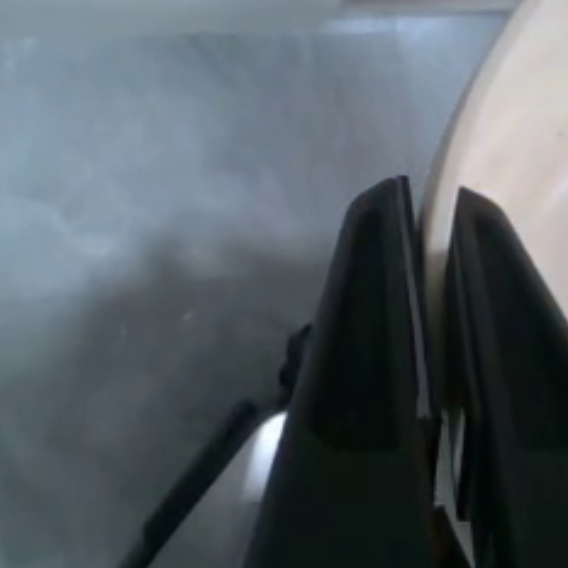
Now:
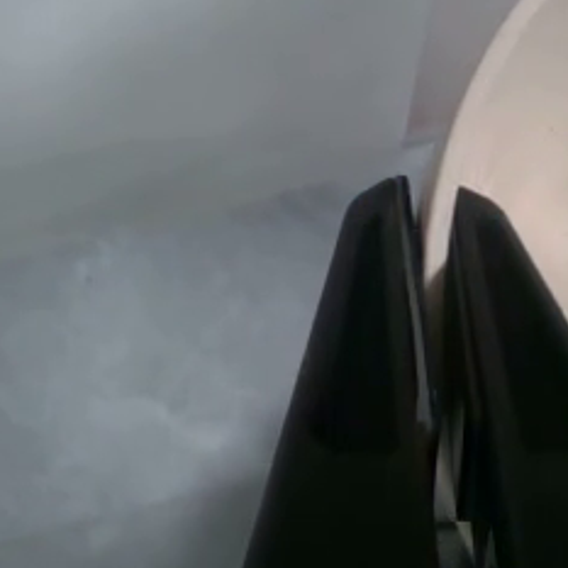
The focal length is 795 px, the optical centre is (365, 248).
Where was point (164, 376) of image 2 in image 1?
[58, 184]
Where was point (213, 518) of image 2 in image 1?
[92, 317]
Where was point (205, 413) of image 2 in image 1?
[95, 224]
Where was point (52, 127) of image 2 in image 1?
out of view
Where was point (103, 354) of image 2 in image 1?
out of view
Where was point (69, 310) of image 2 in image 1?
out of view
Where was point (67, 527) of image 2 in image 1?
out of view
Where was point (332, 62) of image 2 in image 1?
out of view
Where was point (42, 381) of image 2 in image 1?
out of view
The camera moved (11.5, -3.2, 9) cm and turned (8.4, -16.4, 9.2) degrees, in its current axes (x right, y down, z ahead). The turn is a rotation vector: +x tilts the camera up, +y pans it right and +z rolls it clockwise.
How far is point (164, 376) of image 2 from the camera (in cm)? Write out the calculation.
In image 1: (58, 184)
Lens distortion: small
With the camera's turn undone = (58, 184) rotated by (-8.4, 16.4, -9.2) degrees = (302, 331)
Shift in x = 302 − 164 = 138 px
Pixels from centre = 302 − 365 = -63 px
Depth = (focal length × move right − pixels from centre × move ahead) ÷ shift = (795 × 11.5 − (-63) × 9) ÷ 138 = (9142.5 − (-567)) ÷ 138 = 9709.5 ÷ 138 = 70.4 cm
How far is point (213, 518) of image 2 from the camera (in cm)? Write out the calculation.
In image 1: (92, 317)
Lens distortion: small
With the camera's turn undone = (92, 317) rotated by (-8.4, 16.4, -9.2) degrees = (348, 454)
Shift in x = 348 − 213 = 135 px
Pixels from centre = 348 − 365 = -17 px
Depth = (focal length × move right − pixels from centre × move ahead) ÷ shift = (795 × 11.5 − (-17) × 9) ÷ 135 = (9142.5 − (-153)) ÷ 135 = 9295.5 ÷ 135 = 68.9 cm
